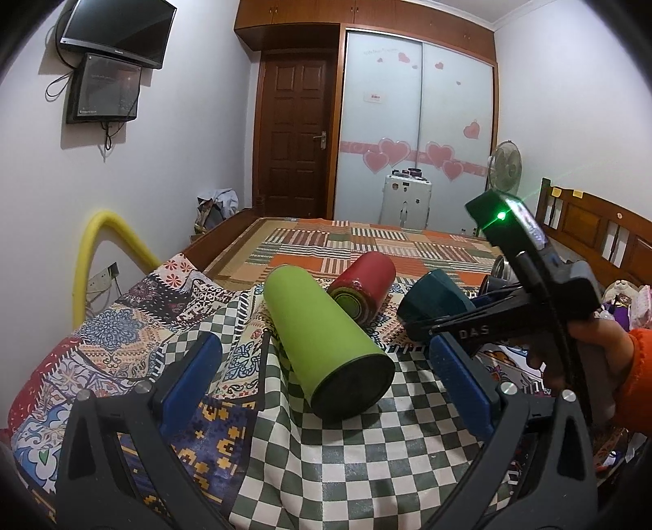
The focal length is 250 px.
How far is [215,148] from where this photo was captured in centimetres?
183.0

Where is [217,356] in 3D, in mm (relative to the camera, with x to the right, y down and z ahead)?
(-50, 43, 102)

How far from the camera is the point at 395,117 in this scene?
1.826 m

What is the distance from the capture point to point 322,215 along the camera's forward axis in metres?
2.764

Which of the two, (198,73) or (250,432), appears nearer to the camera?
(250,432)

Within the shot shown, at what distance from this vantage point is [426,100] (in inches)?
67.81

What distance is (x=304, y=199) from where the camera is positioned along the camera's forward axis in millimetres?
2729

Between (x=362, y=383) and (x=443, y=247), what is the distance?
1.134 meters

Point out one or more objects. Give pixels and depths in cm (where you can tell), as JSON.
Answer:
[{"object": "headboard", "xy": [602, 227]}, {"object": "teal cup", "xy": [431, 300], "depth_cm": 22.2}, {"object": "green tumbler", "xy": [326, 343], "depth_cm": 15.9}]

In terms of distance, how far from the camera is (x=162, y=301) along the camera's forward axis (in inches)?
17.27

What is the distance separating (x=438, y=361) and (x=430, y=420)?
10.5cm

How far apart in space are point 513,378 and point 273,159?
2812mm

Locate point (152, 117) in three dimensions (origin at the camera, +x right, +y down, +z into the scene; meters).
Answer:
(-0.958, -0.797, 0.952)

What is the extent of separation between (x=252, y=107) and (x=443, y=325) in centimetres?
293.8

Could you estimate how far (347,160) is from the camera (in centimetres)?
201.8

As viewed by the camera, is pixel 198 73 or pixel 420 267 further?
pixel 198 73

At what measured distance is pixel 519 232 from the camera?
11.3 cm

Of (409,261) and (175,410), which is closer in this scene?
(175,410)
